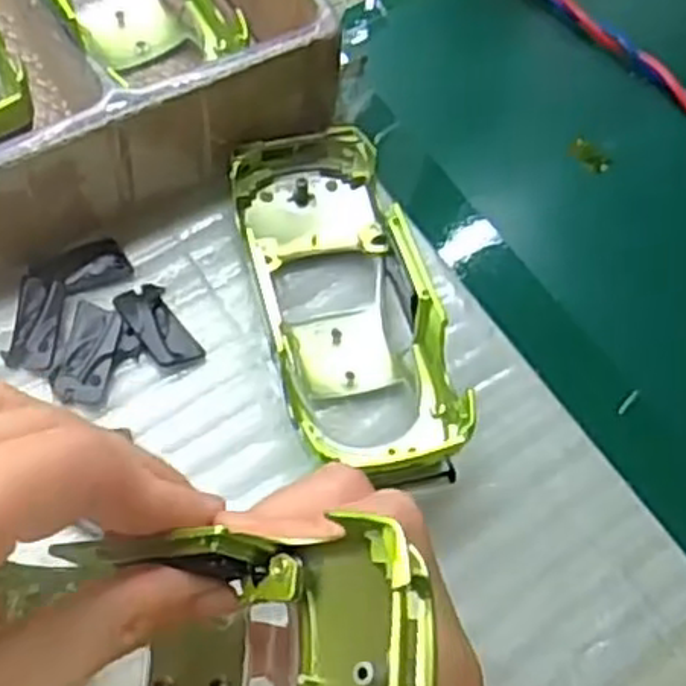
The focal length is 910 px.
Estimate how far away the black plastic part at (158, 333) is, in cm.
31.3
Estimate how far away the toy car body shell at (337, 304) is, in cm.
30.7
